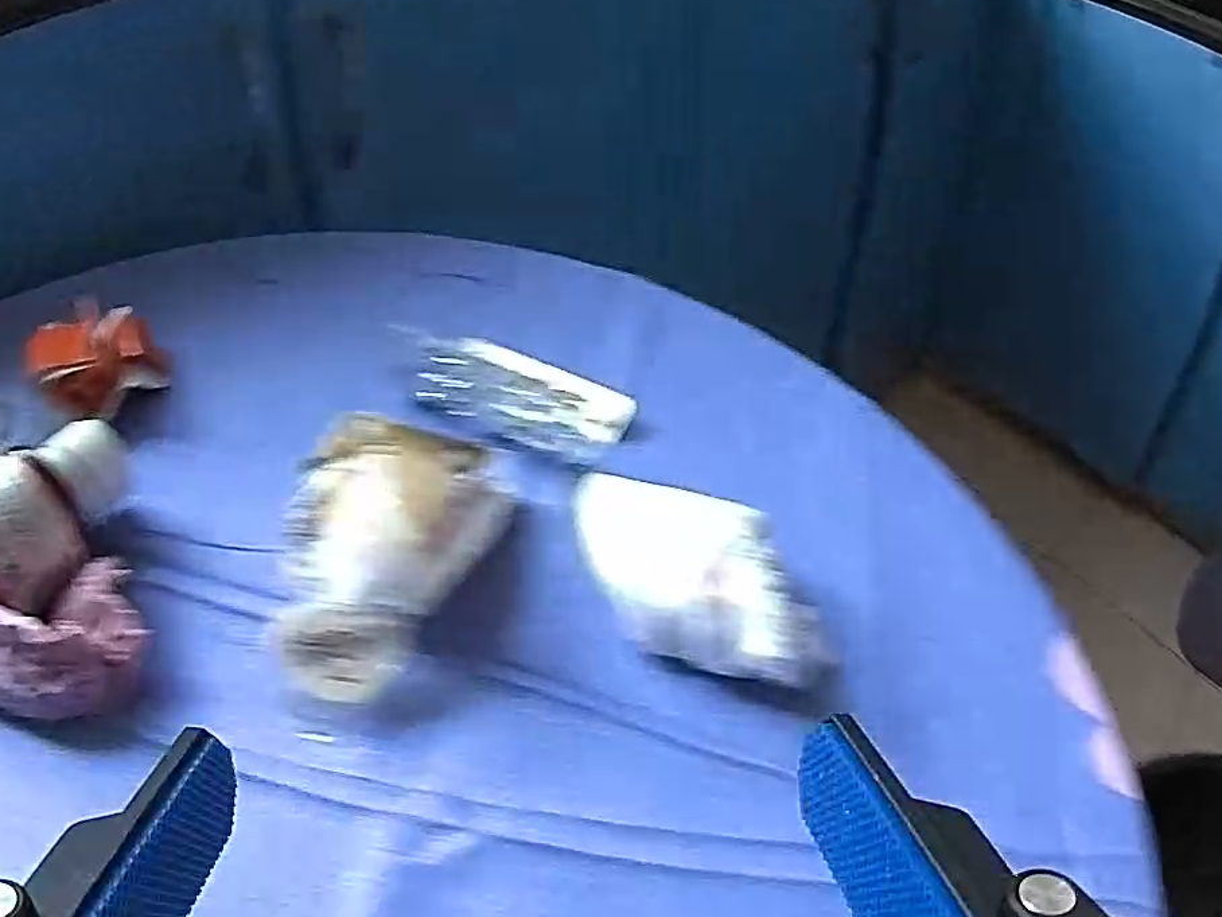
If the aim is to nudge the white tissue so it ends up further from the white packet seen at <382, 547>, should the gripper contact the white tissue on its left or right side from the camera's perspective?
left
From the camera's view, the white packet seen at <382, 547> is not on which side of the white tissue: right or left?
right
